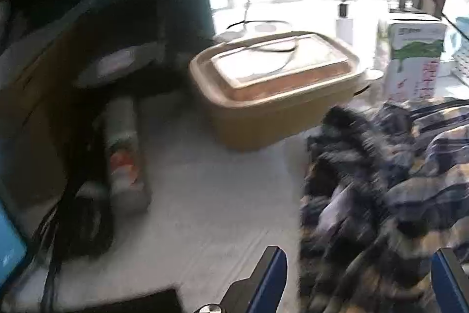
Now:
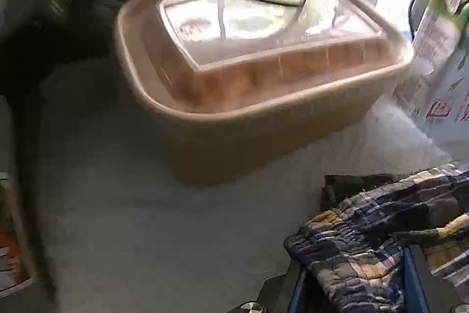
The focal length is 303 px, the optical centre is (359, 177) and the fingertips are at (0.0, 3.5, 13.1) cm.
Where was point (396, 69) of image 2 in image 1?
[351, 76]
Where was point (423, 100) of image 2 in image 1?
[382, 97]
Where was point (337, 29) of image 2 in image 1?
[317, 60]
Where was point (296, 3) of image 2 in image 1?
[291, 49]
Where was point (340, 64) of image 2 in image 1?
[317, 78]
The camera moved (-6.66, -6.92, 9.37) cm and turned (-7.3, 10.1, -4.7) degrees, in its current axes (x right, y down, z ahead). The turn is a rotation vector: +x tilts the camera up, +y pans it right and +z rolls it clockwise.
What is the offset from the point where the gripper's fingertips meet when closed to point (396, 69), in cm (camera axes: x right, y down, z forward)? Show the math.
Match in image 1: (351, 76)
Lens distortion: small
Corrected for the turn = (351, 76) rotated by (7.3, -10.1, 4.7) degrees = (305, 26)
Shift in x = 305 - 396 = -91 px
Pixels from centre = 305 - 359 = -54 px
Depth = (focal length × move right - pixels from centre × move ahead) / shift = (303 × (-6.66) - (-54) × 9.37) / (-91) = (-2017.98 - (-505.98)) / (-91) = -1512 / (-91) = 16.6 cm
Right of the camera ≈ 2.1 cm
Down from the camera ≈ -6.2 cm
From the fingertips = (right, down, depth) - fingertips = (2.1, -6.2, 16.6) - (0.0, 3.5, 13.1) = (2.1, -9.7, 3.5) cm
Would closing now pinch that exact spot? no
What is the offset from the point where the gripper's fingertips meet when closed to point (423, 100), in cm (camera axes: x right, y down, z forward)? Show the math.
Match in image 1: (382, 97)
Lens distortion: small
Corrected for the turn = (382, 97) rotated by (7.3, -10.1, 4.7) degrees = (337, 54)
Shift in x = 337 - 423 = -86 px
Pixels from centre = 337 - 359 = -22 px
Depth = (focal length × move right - pixels from centre × move ahead) / shift = (303 × (-6.66) - (-22) × 9.37) / (-86) = (-2017.98 - (-206.14)) / (-86) = -1811.84 / (-86) = 21.1 cm
Right of the camera ≈ 4.6 cm
Down from the camera ≈ -5.6 cm
From the fingertips = (right, down, depth) - fingertips = (4.6, -5.6, 21.1) - (0.0, 3.5, 13.1) = (4.6, -9.1, 8.0) cm
Would closing now pinch that exact spot? no
